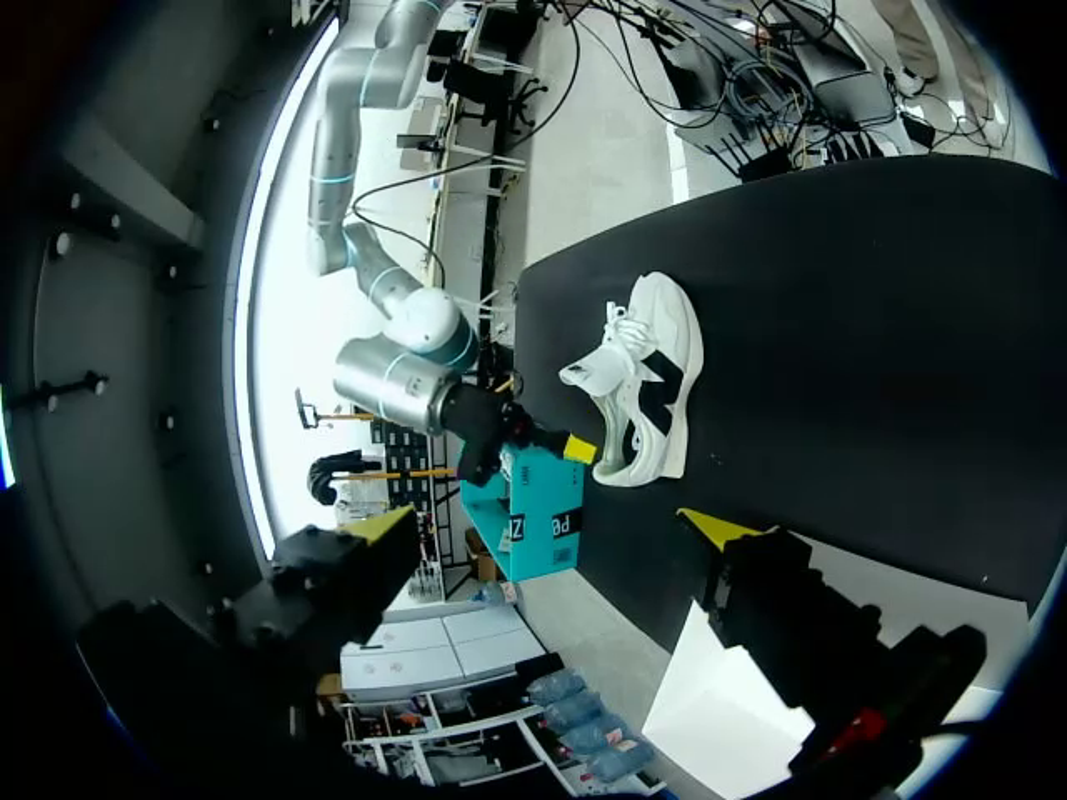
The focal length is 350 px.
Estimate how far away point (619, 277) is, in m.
0.569
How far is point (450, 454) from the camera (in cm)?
348.9
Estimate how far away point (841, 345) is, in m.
0.250
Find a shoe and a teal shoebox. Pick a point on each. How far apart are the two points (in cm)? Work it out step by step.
Shoe: at (642, 370), depth ≈ 42.1 cm
Teal shoebox: at (524, 512), depth ≈ 62.7 cm
Difference across the image ≈ 29.5 cm
Depth difference = 62.7 − 42.1 = 20.6 cm
Straight-line distance = √(difference across the image² + depth difference²) = √(29.5² + 20.6²) = 36.0 cm
